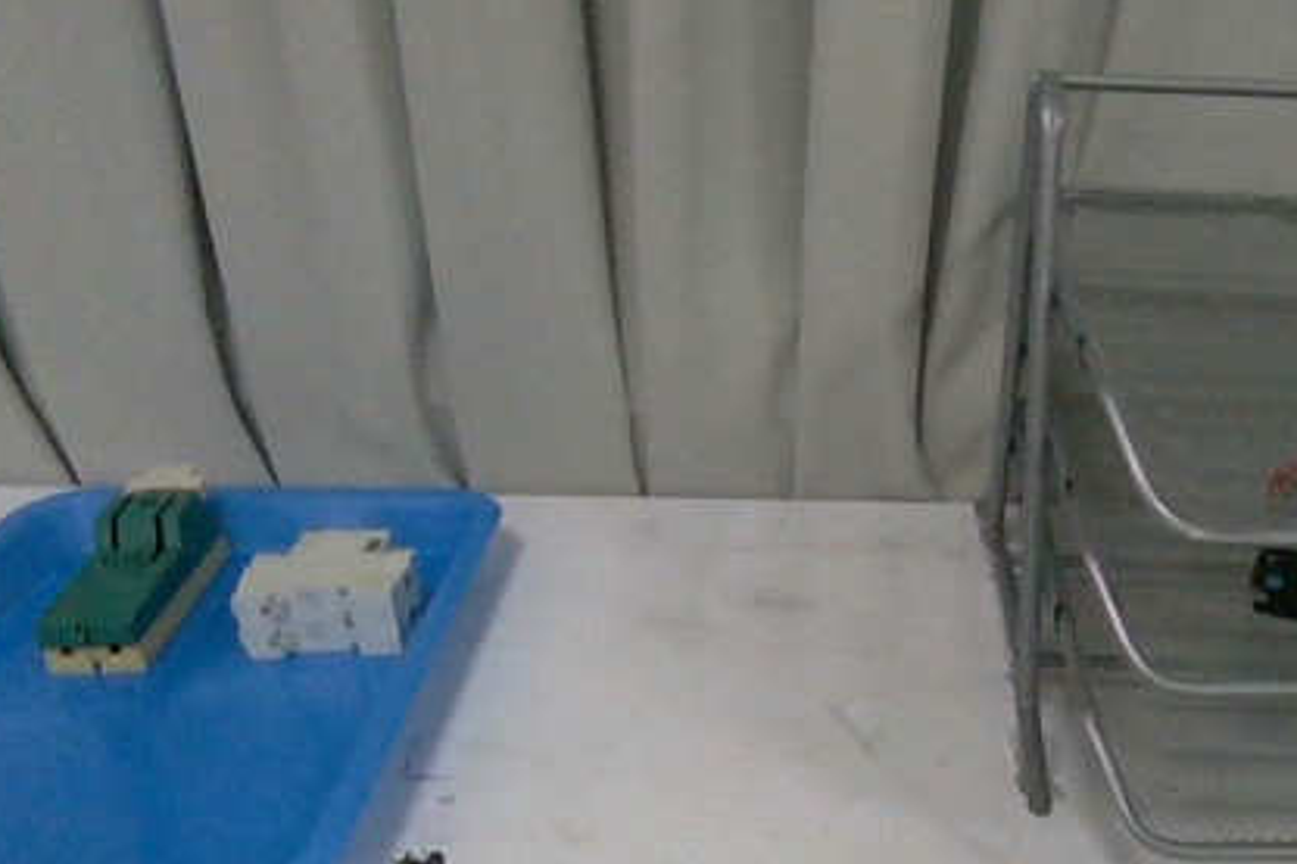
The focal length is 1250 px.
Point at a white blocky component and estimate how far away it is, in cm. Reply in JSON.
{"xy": [325, 597], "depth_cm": 59.0}
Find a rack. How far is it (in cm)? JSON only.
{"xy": [1033, 441], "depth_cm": 50.4}
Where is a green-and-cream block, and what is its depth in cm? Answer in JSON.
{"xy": [132, 572], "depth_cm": 60.9}
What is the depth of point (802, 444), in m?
0.707
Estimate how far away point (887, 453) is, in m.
0.708
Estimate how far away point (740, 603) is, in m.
0.646
